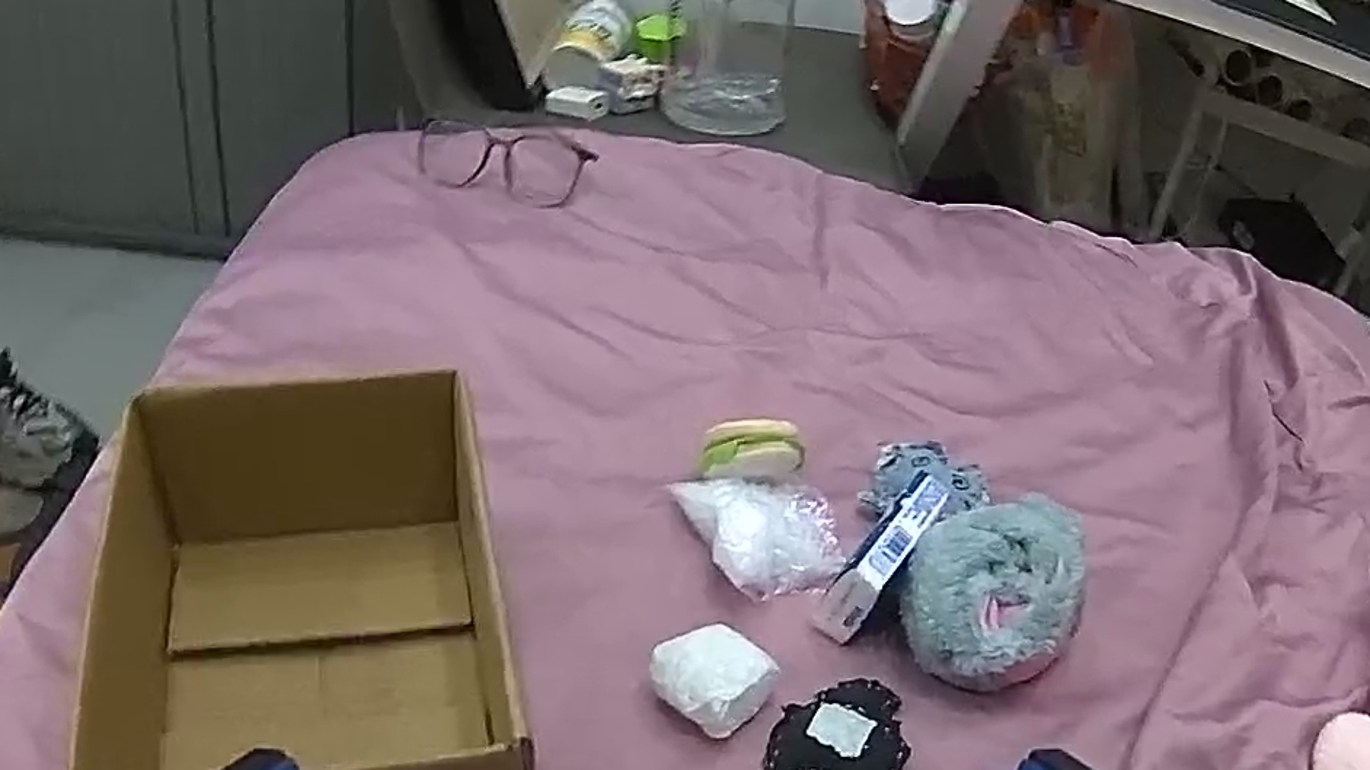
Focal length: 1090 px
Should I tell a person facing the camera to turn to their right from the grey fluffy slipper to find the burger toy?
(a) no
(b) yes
b
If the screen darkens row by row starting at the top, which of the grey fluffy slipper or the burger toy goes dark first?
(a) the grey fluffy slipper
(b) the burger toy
b
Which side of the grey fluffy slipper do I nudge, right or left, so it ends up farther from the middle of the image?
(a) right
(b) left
b
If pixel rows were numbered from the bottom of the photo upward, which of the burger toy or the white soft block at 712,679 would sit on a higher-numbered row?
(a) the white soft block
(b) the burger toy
b
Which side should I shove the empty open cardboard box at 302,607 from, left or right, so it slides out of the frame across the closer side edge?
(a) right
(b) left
a
